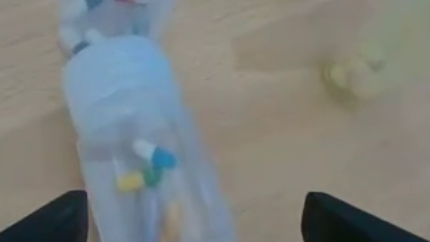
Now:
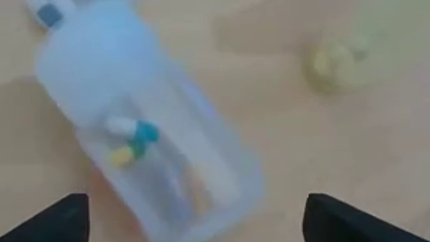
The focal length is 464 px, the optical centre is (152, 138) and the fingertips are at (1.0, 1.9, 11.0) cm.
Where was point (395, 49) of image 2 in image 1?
[407, 59]
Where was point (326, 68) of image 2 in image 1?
[343, 80]
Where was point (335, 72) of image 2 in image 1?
[351, 83]
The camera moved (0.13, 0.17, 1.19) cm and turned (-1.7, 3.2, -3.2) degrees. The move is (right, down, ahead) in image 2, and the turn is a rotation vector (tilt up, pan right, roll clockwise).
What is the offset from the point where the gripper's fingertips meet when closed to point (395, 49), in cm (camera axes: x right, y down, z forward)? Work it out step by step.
Match in image 1: (407, 59)
Lens distortion: small
With the camera's turn undone = (407, 59) rotated by (1.7, -3.2, 3.2) degrees = (380, 61)
Shift in x = 380 - 395 = -15 px
Pixels from centre = 380 - 152 = 228 px
Depth = (focal length × move right - pixels from centre × move ahead) / shift = (464 × 0.13 - 228 × 1.19) / (-15) = (60.32 - 271.32) / (-15) = -211 / (-15) = 14.1 cm
Right of the camera = (x - centre x) × depth / focal length = (395 - 152) × 14.1 / 464 = 7.4 cm
Down from the camera = (y - centre y) × depth / focal length = (49 - 138) × 14.1 / 464 = -2.7 cm
Offset = (right, down, depth) - fingertips = (7.4, -2.7, 14.1) - (1.0, 1.9, 11.0) = (6.4, -4.6, 3.1) cm
Would closing now pinch that exact spot? no
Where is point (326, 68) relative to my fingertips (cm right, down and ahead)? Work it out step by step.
Match in image 1: (343, 80)
Lens distortion: small
With the camera's turn undone = (343, 80) rotated by (1.7, -3.2, 3.2) degrees = (317, 77)
Shift in x = 317 - 326 = -9 px, too small to triangulate
Depth by eye ≈ 16.3 cm
Right of the camera = (x - centre x) × depth / focal length = (326 - 152) × 16.3 / 464 = 6.1 cm
Down from the camera = (y - centre y) × depth / focal length = (68 - 138) × 16.3 / 464 = -2.5 cm
Offset = (right, down, depth) - fingertips = (6.1, -2.5, 16.3) - (1.0, 1.9, 11.0) = (5.1, -4.4, 5.3) cm
Would closing now pinch that exact spot? no
